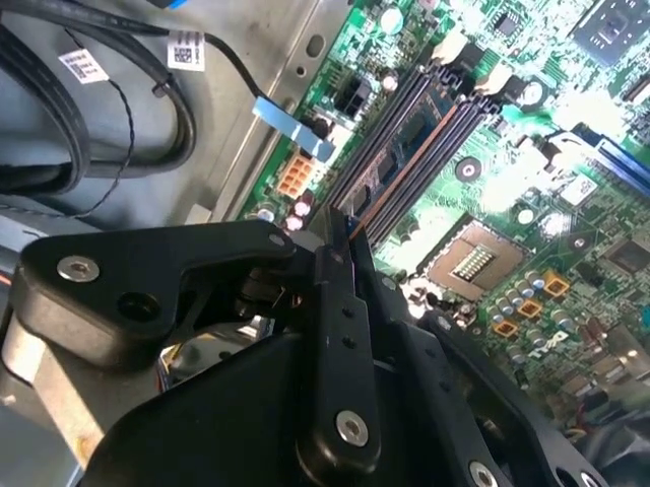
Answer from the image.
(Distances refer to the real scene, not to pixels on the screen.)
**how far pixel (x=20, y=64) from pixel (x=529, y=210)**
8.5 inches.

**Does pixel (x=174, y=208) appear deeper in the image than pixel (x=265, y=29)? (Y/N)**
Y.

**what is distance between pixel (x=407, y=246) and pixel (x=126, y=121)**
5.9 inches.

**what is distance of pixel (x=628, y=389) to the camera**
8.8 inches.

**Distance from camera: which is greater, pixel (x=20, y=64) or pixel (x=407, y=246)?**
Pixel (x=407, y=246).

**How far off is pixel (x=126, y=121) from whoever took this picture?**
7.4 inches.

